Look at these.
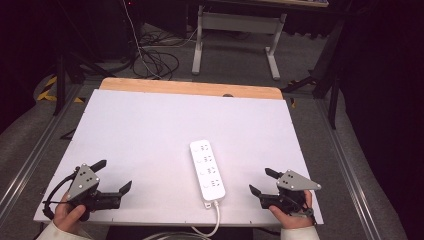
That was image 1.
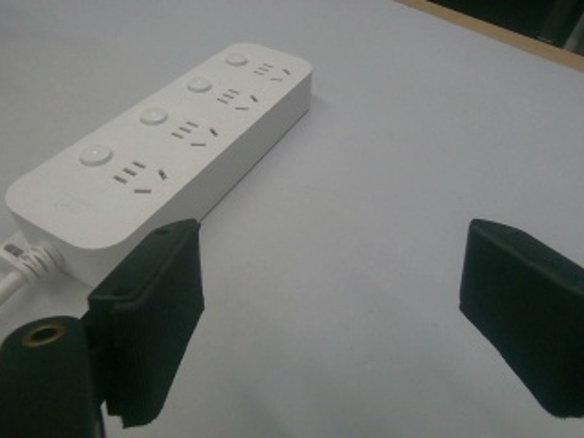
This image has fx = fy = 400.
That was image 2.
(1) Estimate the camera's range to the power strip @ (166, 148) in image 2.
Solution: 8.1 inches
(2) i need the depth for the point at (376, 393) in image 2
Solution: 6.3 inches
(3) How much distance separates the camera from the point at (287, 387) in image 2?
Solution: 6.3 inches
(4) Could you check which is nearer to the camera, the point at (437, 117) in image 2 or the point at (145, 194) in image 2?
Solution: The point at (145, 194) in image 2
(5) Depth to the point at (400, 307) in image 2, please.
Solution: 7.5 inches
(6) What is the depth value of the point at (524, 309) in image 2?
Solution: 3.1 inches
